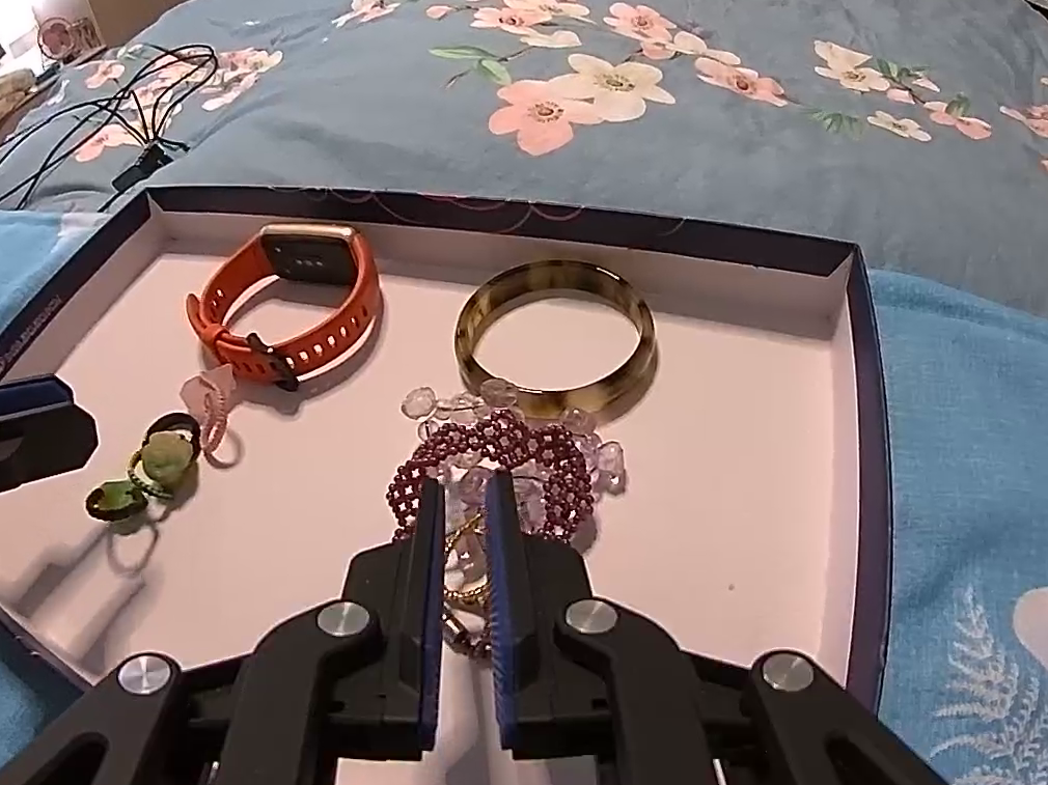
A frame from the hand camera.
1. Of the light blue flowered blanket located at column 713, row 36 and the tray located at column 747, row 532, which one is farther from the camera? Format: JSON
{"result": "light blue flowered blanket"}
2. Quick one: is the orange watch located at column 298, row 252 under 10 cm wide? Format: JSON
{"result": true}
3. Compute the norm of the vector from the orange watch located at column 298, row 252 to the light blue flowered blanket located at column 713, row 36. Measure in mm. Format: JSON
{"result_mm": 574}
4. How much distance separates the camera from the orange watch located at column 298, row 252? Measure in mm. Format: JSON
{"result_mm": 232}
